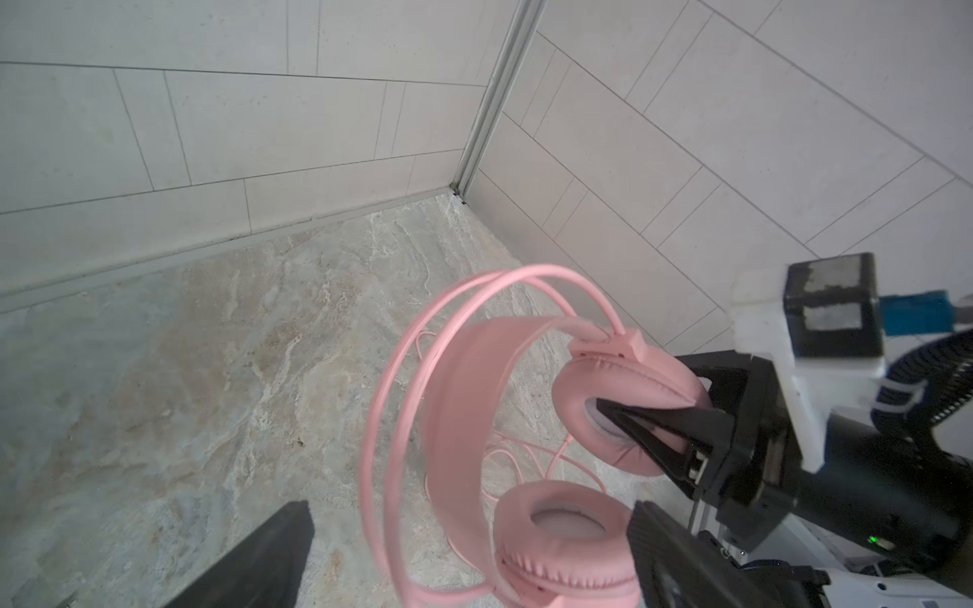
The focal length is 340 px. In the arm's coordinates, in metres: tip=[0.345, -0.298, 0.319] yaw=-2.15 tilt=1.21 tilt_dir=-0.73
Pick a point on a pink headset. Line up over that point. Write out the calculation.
Pink headset: at (555, 558)
Spot straight below the gripper: (339, 605)
Gap right in the image ≈ 0.092 m
Gap up in the image ≈ 0.009 m
Image right, in the arm's axes = (cos(yaw), sin(yaw)) = (cos(-2.15), sin(-2.15)) = (-0.547, -0.837)
Image up, in the arm's axes = (-sin(yaw), cos(yaw)) = (0.837, -0.547)
Move = gap right × image right + gap up × image up = 0.092 × (-0.547, -0.837) + 0.009 × (0.837, -0.547) = (-0.043, -0.082) m
Goal = tip + move = (0.345, -0.298) + (-0.043, -0.082) = (0.302, -0.380) m
Distance to move = √((-0.043)² + (-0.082)²) = 0.093 m
Lined up before moving (within 0.02 m)? 0.093 ≥ 0.02, so no
